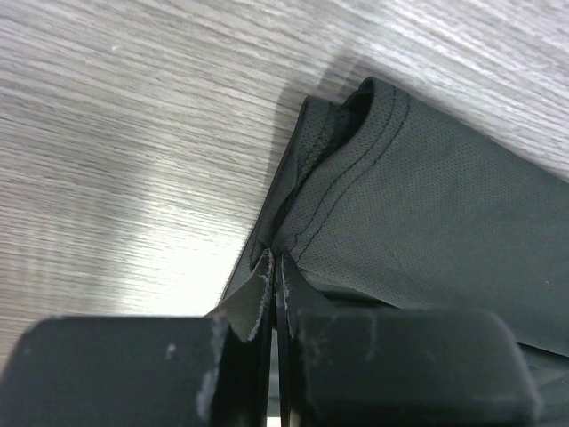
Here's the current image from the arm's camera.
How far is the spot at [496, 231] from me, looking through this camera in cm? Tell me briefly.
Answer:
The estimated depth of the spot at [496, 231] from the camera is 16.8cm.
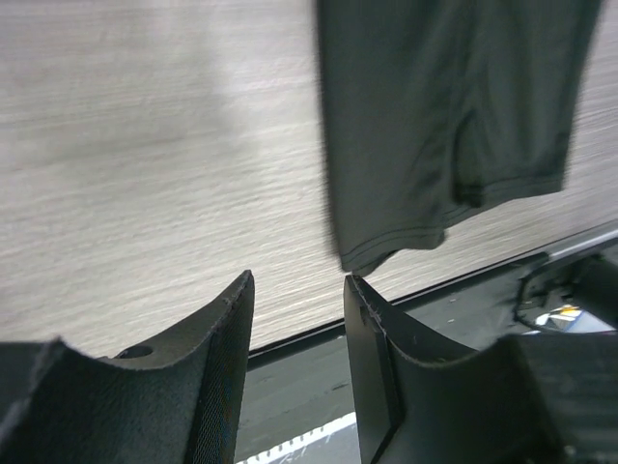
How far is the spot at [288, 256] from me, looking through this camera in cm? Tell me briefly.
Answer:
The estimated depth of the spot at [288, 256] from the camera is 26.1cm.
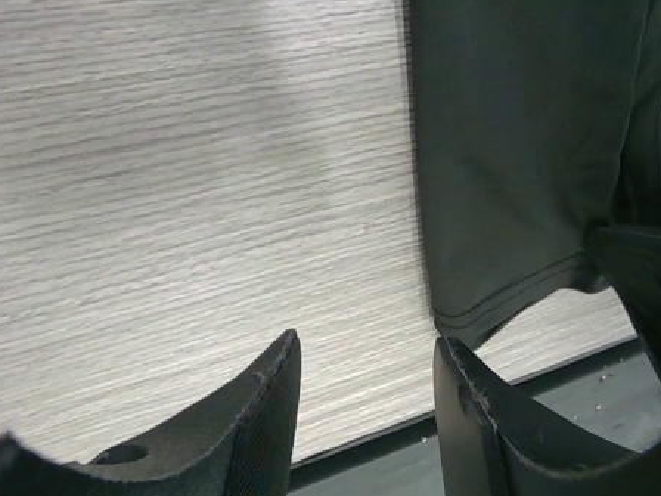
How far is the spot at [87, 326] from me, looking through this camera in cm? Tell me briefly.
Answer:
The estimated depth of the spot at [87, 326] from the camera is 20.1cm.
